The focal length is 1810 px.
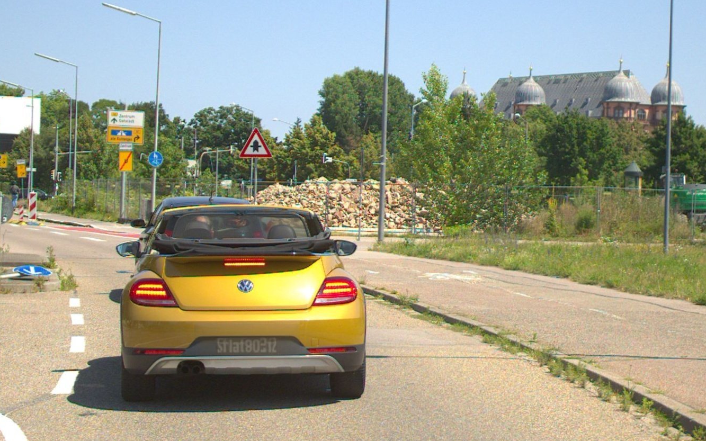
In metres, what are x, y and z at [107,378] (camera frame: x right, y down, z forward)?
(-2.03, 1.30, 15.04)

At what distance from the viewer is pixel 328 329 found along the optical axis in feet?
40.3

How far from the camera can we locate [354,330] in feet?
40.6

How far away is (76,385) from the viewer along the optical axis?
14614 millimetres

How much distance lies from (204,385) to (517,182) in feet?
188

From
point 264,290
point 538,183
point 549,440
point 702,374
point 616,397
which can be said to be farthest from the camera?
point 538,183

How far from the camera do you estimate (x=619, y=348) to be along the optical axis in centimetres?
1795

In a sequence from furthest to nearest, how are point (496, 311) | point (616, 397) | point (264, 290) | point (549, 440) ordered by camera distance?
point (496, 311), point (616, 397), point (264, 290), point (549, 440)

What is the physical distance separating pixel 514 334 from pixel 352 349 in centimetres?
711

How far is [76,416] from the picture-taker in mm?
12756

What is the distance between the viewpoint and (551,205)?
68.3 metres

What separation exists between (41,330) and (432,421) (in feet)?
26.1

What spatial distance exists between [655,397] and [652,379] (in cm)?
164

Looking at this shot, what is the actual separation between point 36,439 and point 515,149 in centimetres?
5732

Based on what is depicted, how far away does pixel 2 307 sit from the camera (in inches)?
900

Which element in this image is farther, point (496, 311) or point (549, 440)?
point (496, 311)

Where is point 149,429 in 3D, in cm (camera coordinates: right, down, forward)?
(-135, 138, 1205)

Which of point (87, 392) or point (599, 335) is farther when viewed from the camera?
point (599, 335)

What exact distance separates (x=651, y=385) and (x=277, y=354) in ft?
11.2

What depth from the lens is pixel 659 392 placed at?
1371 centimetres

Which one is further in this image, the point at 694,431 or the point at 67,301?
the point at 67,301

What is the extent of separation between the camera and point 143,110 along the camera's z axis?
263 ft

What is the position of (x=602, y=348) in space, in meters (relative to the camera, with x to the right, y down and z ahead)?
(2.46, 1.25, 17.86)
